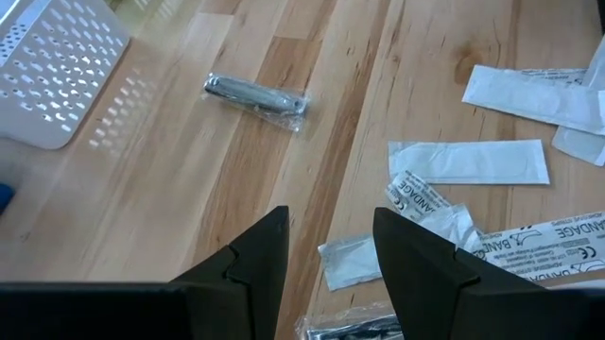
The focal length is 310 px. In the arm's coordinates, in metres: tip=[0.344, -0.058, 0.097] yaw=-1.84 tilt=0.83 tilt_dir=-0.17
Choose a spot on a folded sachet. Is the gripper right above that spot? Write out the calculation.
Folded sachet: pixel (355, 260)
Where the gripper would land: (337, 267)
Offset right in the image: about 0.012 m
Offset up in the image: about 0.003 m
Image right, in the arm's axes = (cos(yaw), sin(yaw)) = (cos(-1.84), sin(-1.84)) = (-0.266, -0.964)
Image up, in the arm's axes = (-sin(yaw), cos(yaw)) = (0.964, -0.266)
Move = offset right * image right + offset up * image up = 0.012 * (-0.266, -0.964) + 0.003 * (0.964, -0.266) = (0.000, -0.012) m
Target = tip + move = (0.344, -0.058) + (0.000, -0.012) = (0.344, -0.070) m
Length of the move = sqrt(0.000^2 + (-0.012)^2) = 0.012 m
Lined up (within 0.02 m)? 0.012 < 0.02, so yes
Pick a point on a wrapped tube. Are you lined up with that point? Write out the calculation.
Wrapped tube: pixel (258, 94)
Where the gripper would land: (337, 267)
Offset right in the image: about -0.051 m
Offset up in the image: about 0.120 m
Image right, in the arm's axes = (cos(yaw), sin(yaw)) = (cos(-1.84), sin(-1.84)) = (-0.266, -0.964)
Image up, in the arm's axes = (-sin(yaw), cos(yaw)) = (0.964, -0.266)
Move = offset right * image right + offset up * image up = -0.051 * (-0.266, -0.964) + 0.120 * (0.964, -0.266) = (0.129, 0.017) m
Target = tip + move = (0.344, -0.058) + (0.129, 0.017) = (0.473, -0.041) m
Length of the move = sqrt(0.129^2 + 0.017^2) = 0.130 m
Lined up (within 0.02 m)? 0.130 >= 0.02, so no
